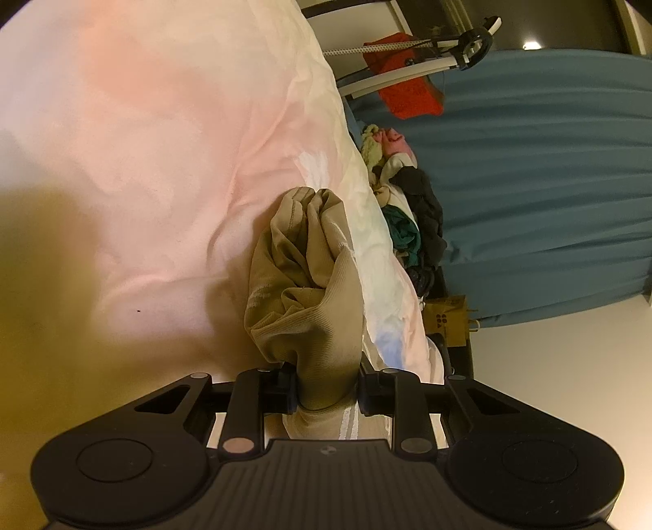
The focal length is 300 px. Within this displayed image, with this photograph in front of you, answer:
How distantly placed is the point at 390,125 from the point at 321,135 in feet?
3.796

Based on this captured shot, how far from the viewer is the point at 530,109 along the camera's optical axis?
3.440 ft

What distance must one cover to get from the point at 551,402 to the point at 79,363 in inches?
79.57

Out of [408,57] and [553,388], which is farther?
[553,388]

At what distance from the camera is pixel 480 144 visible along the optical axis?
1.254 meters

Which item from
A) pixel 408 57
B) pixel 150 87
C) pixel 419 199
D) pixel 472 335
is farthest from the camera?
pixel 472 335

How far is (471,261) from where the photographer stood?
5.266 feet

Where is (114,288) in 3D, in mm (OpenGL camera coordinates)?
(-96, -3, -109)

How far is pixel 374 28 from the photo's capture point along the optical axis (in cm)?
102.8

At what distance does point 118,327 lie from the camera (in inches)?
4.27

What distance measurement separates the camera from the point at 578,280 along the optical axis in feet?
5.085

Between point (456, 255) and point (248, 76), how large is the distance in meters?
1.613

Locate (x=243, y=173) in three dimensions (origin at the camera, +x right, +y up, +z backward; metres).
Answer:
(-0.065, 0.080, -0.209)

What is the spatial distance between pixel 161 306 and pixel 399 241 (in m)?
1.128

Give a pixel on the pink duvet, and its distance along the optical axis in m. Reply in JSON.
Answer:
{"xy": [163, 163], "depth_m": 0.139}

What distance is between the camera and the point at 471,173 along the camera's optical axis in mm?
1360

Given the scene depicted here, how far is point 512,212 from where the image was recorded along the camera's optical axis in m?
1.423

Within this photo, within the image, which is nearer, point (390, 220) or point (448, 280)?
point (390, 220)
